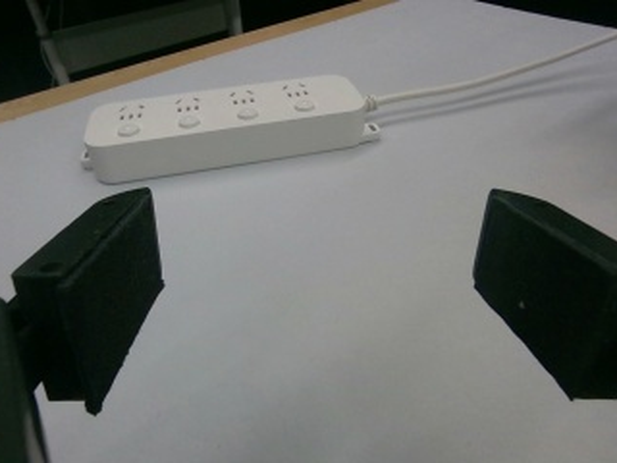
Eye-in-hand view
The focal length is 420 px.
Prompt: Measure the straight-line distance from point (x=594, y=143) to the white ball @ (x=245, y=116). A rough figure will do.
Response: I don't see a white ball.

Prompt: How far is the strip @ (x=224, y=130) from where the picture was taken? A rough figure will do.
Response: 29 cm

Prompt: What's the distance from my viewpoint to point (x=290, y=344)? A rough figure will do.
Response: 19 cm

